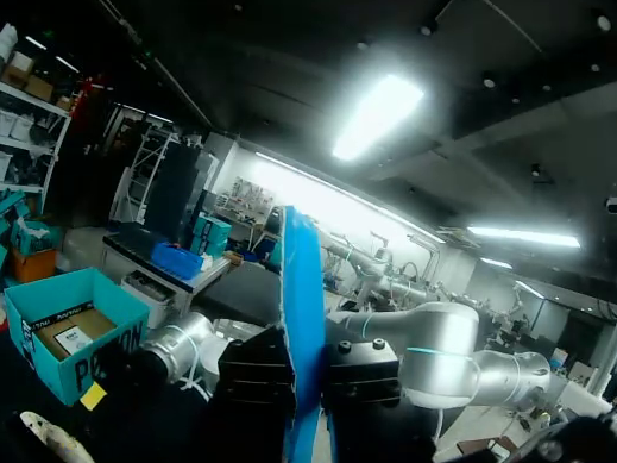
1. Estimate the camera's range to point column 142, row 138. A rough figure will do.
About 308 cm.
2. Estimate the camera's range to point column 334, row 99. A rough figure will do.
About 306 cm.
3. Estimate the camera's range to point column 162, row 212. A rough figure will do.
About 161 cm.
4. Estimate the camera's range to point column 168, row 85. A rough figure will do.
About 297 cm.
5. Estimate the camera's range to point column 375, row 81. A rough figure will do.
About 221 cm.
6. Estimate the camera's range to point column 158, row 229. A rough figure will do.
About 160 cm.
